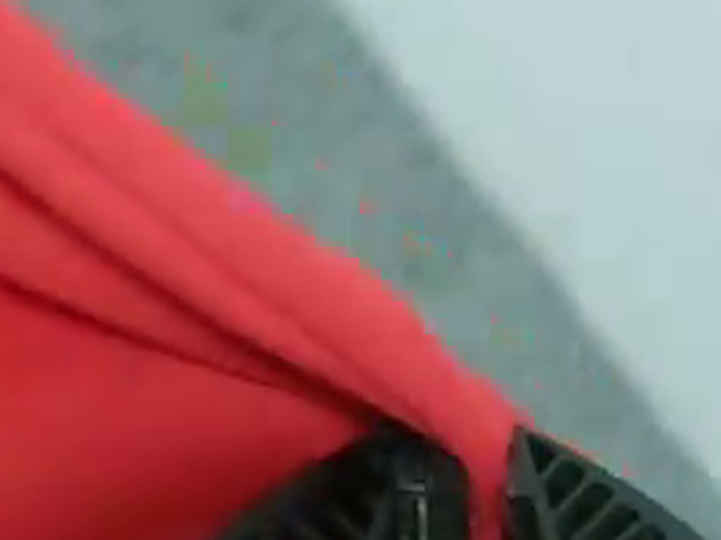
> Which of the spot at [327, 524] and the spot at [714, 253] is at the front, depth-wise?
The spot at [327, 524]
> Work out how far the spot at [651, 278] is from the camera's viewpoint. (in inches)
20.0 inches
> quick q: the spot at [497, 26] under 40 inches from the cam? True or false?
True
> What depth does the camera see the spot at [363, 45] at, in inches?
18.1 inches
